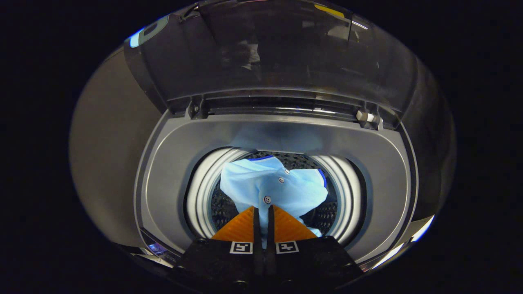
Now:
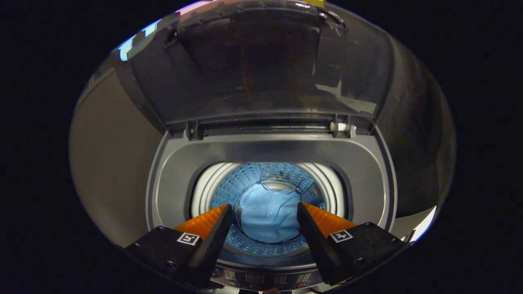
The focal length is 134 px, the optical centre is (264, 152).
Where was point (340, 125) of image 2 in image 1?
[368, 114]
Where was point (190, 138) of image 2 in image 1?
[193, 116]
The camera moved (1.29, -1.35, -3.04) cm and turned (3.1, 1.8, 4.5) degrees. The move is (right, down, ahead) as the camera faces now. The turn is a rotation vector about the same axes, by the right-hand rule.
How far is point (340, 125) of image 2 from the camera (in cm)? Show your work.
Same point in image 1: (368, 114)
Lens distortion: too large to triangulate
Depth by eye: about 15.7 cm
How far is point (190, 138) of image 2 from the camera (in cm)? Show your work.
Same point in image 1: (193, 116)
Lens distortion: too large to triangulate
Depth by eye: about 18.9 cm
